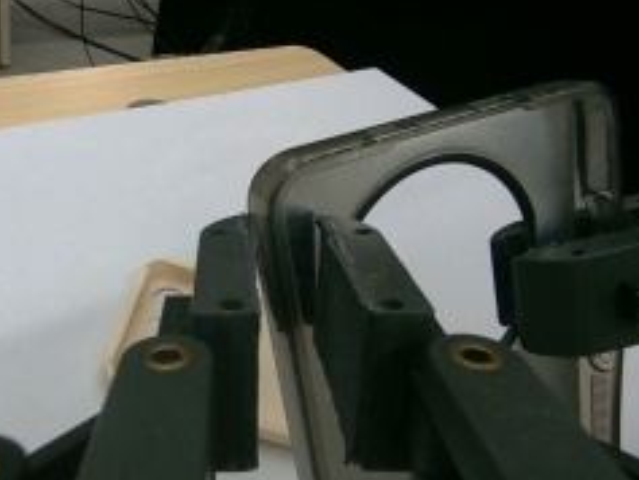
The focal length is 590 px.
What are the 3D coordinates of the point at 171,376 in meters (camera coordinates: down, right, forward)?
(0.016, -0.017, 0.066)

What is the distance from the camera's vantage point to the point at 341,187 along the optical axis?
0.348 ft

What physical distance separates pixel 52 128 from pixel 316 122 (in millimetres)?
207

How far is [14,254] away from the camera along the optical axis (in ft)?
0.918

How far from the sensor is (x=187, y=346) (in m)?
0.072

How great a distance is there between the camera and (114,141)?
377mm

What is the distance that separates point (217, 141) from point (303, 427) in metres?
0.326

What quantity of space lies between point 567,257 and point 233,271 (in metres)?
0.074

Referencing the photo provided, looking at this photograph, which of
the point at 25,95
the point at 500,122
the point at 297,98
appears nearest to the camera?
the point at 500,122

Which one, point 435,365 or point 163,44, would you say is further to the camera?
point 163,44

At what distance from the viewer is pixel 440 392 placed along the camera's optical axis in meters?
0.069

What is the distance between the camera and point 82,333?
0.856 ft

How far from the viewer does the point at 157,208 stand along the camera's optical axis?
34.1cm

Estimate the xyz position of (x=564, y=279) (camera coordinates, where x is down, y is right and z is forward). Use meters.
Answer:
(0.008, 0.049, 0.127)

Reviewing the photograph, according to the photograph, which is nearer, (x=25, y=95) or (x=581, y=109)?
(x=581, y=109)

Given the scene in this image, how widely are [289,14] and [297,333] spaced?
1390 mm

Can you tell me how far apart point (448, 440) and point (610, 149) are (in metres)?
0.098

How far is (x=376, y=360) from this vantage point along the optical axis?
79mm

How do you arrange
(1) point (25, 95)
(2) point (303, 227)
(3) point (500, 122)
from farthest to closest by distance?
(1) point (25, 95)
(3) point (500, 122)
(2) point (303, 227)

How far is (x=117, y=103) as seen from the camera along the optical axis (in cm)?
44.6

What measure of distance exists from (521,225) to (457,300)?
0.225m

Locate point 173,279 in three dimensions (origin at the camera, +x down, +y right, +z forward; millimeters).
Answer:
(21, -77, 302)

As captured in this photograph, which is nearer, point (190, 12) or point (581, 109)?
point (581, 109)
